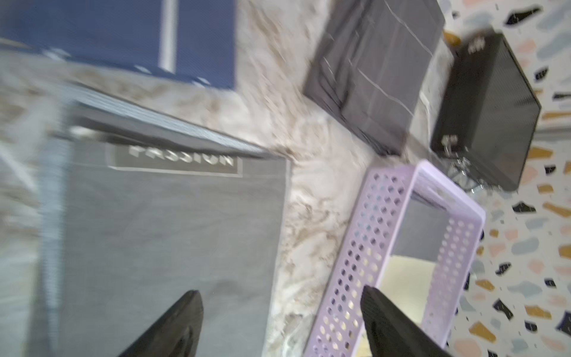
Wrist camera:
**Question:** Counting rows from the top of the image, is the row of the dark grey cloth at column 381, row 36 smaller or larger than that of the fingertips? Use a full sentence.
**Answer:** The row number is smaller for the dark grey cloth at column 381, row 36.

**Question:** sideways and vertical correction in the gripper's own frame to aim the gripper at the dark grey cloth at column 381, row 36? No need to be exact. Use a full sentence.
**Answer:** To center the dark grey cloth at column 381, row 36 on the tool axis, the gripper moves 6 inches right and 5 inches up.

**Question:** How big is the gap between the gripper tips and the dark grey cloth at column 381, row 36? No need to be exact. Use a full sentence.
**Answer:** The gap from the gripper tips to the dark grey cloth at column 381, row 36 is around 14 inches.

